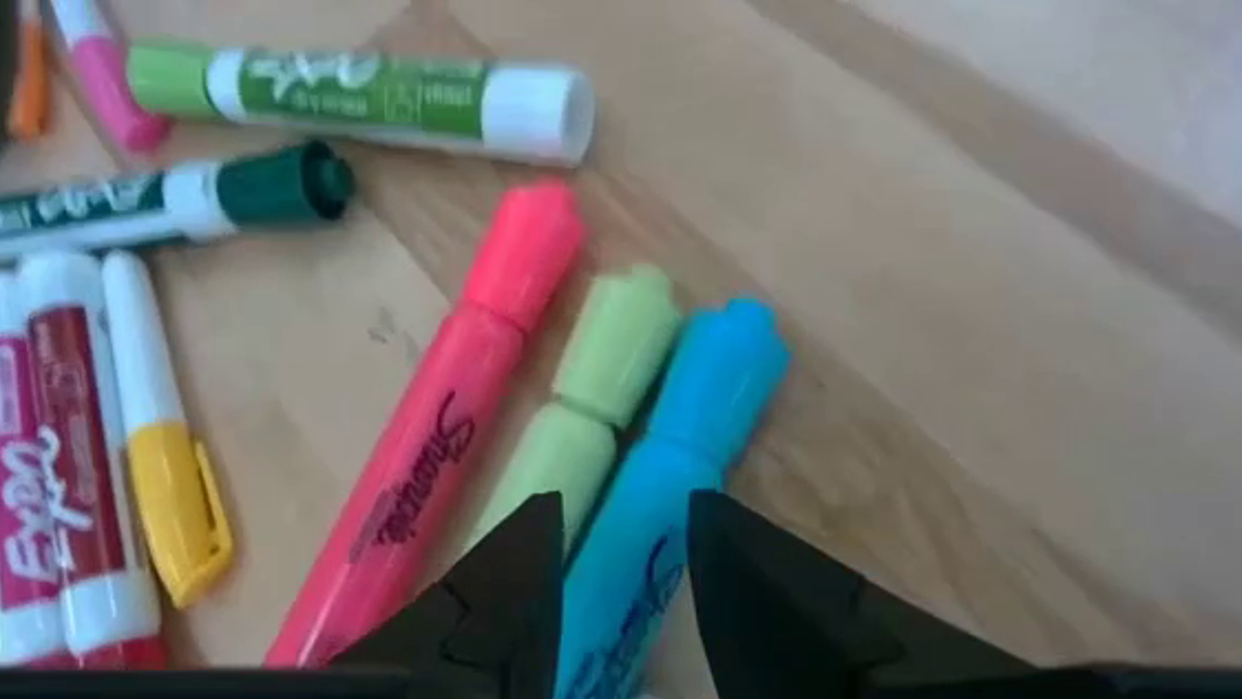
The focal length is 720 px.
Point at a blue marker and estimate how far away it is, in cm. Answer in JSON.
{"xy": [730, 359], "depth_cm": 11.9}
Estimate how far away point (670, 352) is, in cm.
13.3
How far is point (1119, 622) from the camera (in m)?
0.108
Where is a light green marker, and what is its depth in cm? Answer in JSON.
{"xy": [628, 326], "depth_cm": 12.6}
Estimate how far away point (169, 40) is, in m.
0.195
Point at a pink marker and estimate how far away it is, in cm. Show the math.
Location: (367, 569)
Opposite edges: (396, 414), (477, 456)
Span in pixels = sqrt((477 - 396)**2 + (456 - 414)**2) = 91 px
Real span ~ 1.7 cm
Depth = focal length * real span / span in pixels = 720 * 1.7 / 91 = 13.5 cm
